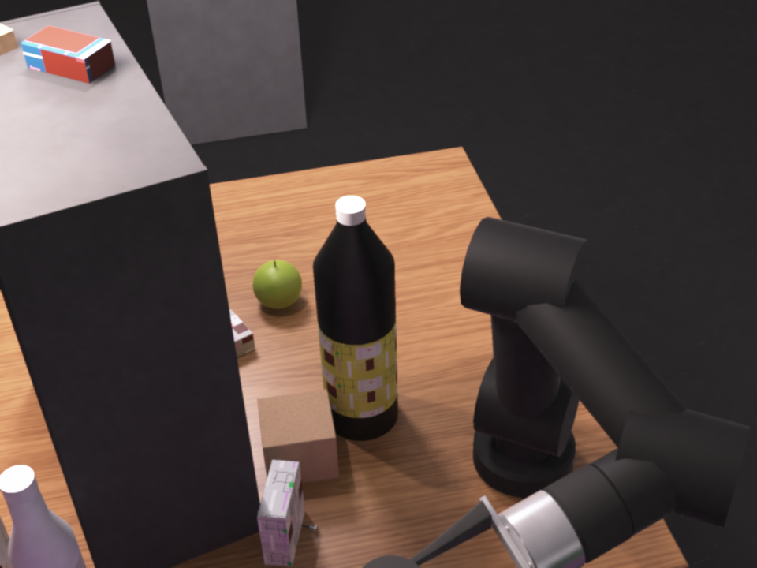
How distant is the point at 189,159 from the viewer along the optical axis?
85.2 centimetres

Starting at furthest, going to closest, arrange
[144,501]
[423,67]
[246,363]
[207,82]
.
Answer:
1. [423,67]
2. [207,82]
3. [246,363]
4. [144,501]

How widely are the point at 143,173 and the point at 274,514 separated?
0.395m

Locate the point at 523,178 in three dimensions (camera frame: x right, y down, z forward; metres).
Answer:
(0.404, -0.294, 2.921)

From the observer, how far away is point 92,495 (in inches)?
39.19

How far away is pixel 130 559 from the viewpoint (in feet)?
3.519

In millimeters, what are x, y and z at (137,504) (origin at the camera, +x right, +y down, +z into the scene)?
(-237, 217, 1030)

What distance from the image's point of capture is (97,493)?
0.996 metres

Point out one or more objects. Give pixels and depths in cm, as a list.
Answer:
- bottle (357, 325): 111.8 cm

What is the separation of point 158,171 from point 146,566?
463 mm

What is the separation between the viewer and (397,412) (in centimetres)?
125.2

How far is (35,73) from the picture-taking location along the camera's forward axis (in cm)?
97.1

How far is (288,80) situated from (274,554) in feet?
7.010

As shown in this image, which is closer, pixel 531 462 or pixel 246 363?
pixel 531 462

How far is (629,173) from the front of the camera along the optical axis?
292.5 cm

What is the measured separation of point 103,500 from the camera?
100.6 centimetres

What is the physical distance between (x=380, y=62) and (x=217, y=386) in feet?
8.580

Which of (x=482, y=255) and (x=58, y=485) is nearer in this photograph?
(x=482, y=255)
